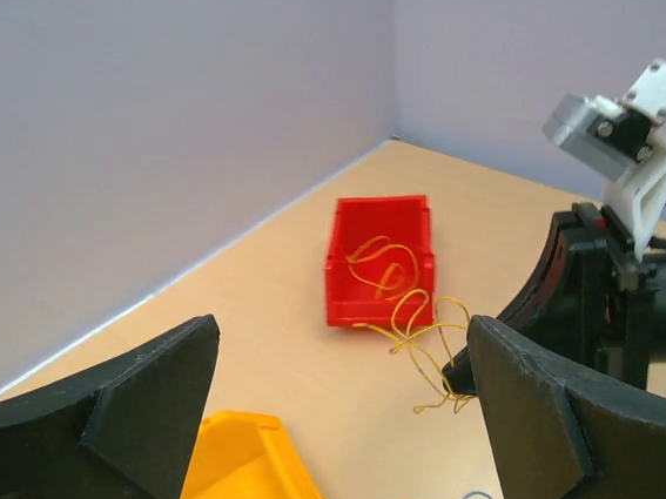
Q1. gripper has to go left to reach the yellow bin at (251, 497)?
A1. yes

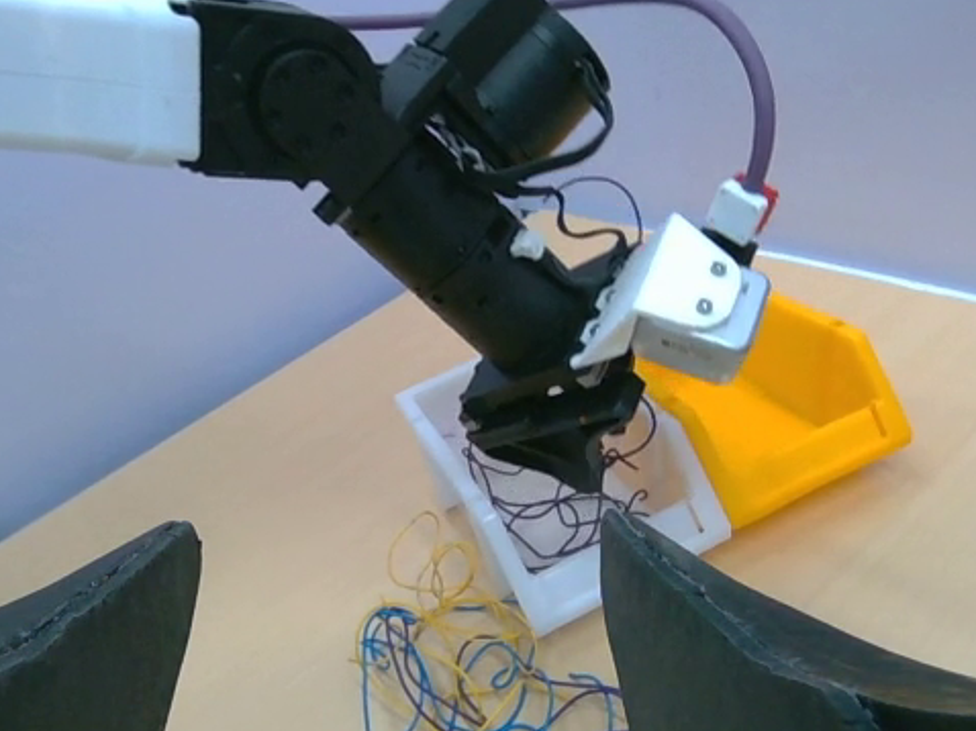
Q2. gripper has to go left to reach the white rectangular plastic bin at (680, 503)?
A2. no

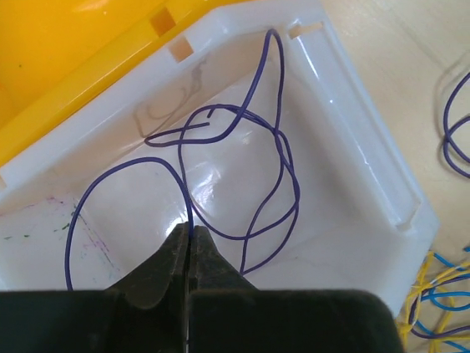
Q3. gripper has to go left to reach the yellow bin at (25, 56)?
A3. yes

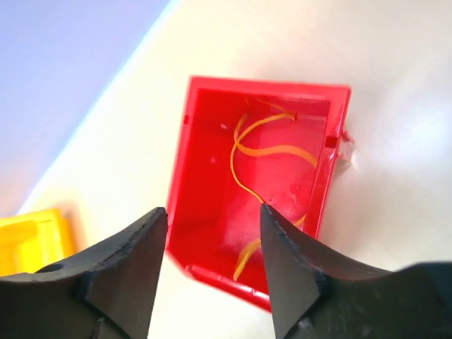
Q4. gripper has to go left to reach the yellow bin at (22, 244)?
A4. yes

